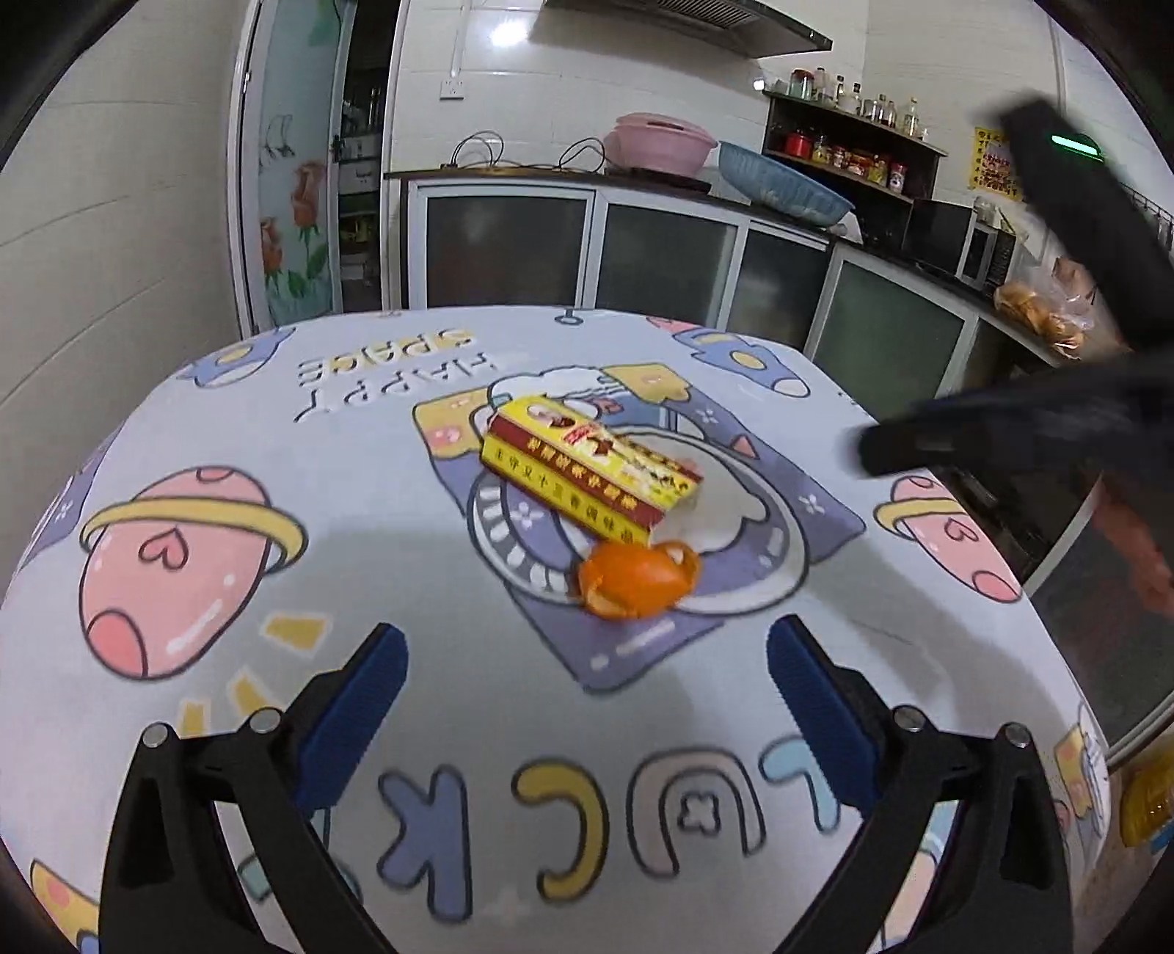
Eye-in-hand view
- is the orange peel located at (637, 582) thinner than 1 centimetre across
- Nope
- How long is the orange peel located at (637, 582) in actual size? Round it. Write numbers in words.
- Six centimetres
- Does a 4 centimetres opening suffice to grasp the yellow-and-red carton located at (591, 474) across its width?
- Nope
- Between the desk located at (221, 412) and the yellow-and-red carton located at (591, 474), what's closest to the camera?
- The yellow-and-red carton
